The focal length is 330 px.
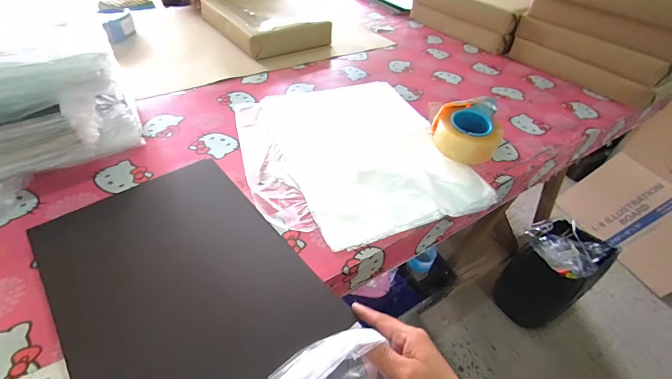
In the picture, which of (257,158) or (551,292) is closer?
(257,158)

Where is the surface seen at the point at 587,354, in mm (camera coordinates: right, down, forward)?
(939, 613, 1237)

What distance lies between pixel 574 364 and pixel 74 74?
165.4 cm

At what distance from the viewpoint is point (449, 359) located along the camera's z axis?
3.975 feet

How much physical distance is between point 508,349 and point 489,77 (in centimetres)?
98.7

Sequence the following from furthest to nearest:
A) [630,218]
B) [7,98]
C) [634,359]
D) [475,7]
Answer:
[630,218] > [634,359] > [475,7] > [7,98]

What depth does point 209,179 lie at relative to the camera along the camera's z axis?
52.5 centimetres

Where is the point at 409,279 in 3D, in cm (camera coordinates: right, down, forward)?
(23.7, 29.0, 106.9)

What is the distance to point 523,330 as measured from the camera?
1.281 metres

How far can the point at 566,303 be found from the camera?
123.1 cm

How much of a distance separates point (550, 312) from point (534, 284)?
136mm

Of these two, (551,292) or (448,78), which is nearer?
(448,78)

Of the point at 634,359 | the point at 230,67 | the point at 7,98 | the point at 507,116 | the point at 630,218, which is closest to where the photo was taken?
the point at 7,98

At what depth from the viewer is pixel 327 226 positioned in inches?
19.82

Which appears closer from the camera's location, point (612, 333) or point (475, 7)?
point (475, 7)

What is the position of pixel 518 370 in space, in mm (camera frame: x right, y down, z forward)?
(664, 657, 1209)

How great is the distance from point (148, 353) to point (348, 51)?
897mm

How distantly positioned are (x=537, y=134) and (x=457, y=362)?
87.2 centimetres

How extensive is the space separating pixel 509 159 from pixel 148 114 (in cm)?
73.8

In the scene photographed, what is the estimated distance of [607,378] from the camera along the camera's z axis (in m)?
1.168

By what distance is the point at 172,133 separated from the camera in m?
0.651

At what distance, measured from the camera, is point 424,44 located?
109.0 cm

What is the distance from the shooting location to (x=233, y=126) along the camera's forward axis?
684 mm
